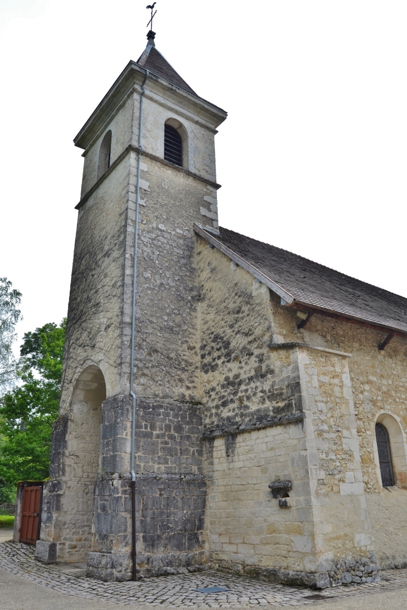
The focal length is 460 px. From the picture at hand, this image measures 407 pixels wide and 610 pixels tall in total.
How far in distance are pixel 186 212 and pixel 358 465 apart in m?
6.93

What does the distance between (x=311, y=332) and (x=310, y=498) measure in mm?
3014

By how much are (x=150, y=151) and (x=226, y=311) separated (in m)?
4.72

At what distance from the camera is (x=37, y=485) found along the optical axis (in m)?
12.1

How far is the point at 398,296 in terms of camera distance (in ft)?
51.2

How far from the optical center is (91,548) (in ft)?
25.6

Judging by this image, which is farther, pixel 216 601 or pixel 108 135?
pixel 108 135

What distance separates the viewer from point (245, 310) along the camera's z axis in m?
9.11

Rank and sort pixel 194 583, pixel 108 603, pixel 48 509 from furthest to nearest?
pixel 48 509
pixel 194 583
pixel 108 603

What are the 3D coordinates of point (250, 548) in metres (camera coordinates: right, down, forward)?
(0.78, 4.07, 7.77)

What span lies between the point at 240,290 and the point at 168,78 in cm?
793

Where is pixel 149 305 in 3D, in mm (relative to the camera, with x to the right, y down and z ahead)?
(-1128, 6, 9742)

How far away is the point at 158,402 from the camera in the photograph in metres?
8.97

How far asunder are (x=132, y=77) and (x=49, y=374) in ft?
35.1

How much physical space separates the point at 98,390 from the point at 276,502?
16.6 feet

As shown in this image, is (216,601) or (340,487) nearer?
(216,601)

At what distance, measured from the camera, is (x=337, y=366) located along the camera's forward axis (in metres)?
8.16

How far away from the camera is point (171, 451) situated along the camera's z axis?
8.84 meters

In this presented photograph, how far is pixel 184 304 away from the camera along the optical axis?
34.2 ft

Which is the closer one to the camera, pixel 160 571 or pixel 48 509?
pixel 160 571

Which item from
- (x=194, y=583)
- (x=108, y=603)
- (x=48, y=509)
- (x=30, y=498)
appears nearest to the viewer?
(x=108, y=603)

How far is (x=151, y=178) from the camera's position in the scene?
11.2m

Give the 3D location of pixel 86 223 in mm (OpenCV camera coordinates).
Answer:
(-3138, -2184, 12430)
